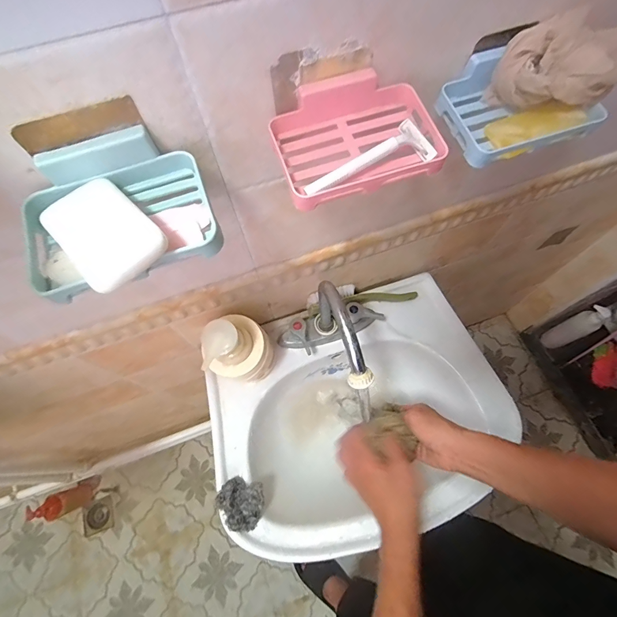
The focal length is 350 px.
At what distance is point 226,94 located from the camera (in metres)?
0.25

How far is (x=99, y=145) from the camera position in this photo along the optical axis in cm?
24.6

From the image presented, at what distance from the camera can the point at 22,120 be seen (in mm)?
218

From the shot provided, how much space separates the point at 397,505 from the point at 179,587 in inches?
42.01

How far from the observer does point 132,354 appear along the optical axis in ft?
1.84

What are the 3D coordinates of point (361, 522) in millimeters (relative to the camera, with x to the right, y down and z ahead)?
(78, 316, 515)

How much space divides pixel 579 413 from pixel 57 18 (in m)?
1.52

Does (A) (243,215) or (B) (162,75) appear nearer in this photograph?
(B) (162,75)

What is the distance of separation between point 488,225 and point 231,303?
459 millimetres

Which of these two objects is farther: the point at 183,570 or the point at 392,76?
the point at 183,570

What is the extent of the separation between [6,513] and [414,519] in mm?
1410

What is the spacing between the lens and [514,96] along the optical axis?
28.7cm

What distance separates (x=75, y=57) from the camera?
20.5 cm

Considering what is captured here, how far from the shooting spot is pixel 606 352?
3.916ft

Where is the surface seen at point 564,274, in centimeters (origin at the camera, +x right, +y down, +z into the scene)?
(76.8, -10.1, 104.9)

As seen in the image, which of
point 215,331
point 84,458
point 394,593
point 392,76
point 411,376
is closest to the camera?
point 392,76

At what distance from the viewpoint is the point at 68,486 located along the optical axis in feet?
3.75

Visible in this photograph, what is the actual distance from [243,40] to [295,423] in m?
0.58

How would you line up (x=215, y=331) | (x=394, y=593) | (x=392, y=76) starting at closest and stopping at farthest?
(x=392, y=76) → (x=394, y=593) → (x=215, y=331)

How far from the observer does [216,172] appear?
313 mm

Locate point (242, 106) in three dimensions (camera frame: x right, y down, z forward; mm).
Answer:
(-50, -153, 265)

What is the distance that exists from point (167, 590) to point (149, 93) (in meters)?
1.37

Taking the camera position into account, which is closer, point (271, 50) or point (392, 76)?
point (271, 50)
